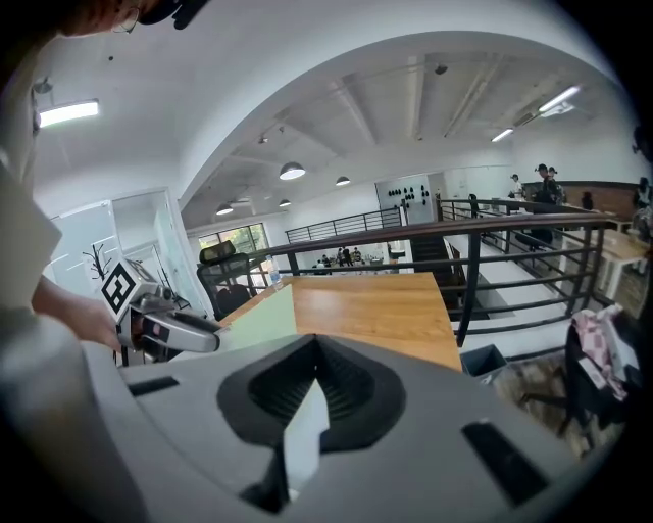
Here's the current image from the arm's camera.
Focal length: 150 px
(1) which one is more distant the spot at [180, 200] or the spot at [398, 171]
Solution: The spot at [398, 171].
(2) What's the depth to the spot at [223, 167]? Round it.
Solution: 383 cm.
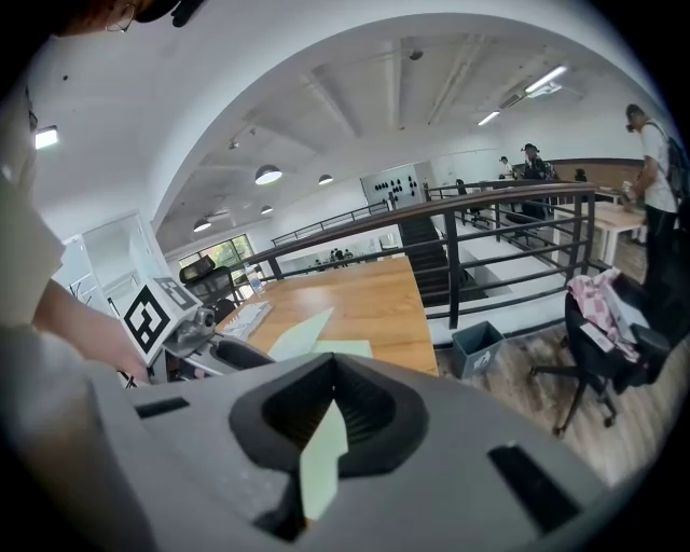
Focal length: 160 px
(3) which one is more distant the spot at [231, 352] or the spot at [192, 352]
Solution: The spot at [231, 352].
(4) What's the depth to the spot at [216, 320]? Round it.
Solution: 131 cm.
